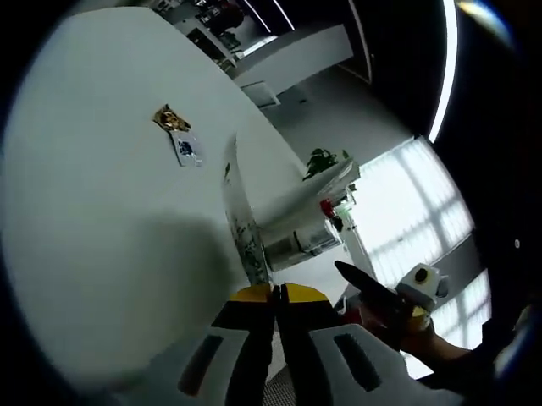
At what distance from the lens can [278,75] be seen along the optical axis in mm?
2360

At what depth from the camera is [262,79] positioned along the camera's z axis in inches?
92.60

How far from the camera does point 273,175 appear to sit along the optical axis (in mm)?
575

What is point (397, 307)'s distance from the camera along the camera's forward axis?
0.193 metres

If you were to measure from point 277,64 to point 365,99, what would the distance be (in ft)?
5.643

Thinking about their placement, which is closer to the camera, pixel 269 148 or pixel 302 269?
pixel 302 269

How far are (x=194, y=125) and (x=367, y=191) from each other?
2543mm

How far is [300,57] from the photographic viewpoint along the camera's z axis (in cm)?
210.9

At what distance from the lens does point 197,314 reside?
0.128 m

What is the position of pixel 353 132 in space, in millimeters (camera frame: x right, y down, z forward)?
(1290, -1151, 2583)

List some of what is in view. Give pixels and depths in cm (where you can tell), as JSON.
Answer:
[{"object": "small card", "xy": [188, 150], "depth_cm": 23.7}, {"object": "flat green-and-black pouch", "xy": [246, 227]}, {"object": "gold wrapper", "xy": [172, 118], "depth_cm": 22.9}]

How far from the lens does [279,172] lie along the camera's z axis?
657 mm

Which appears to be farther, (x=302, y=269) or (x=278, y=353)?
(x=302, y=269)

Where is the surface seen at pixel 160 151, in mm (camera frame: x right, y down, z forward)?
(-144, -63, 185)

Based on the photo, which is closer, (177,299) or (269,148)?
(177,299)

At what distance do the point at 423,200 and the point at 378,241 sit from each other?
3.069 feet

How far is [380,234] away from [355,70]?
331.5 cm

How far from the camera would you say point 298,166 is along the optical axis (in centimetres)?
128.3
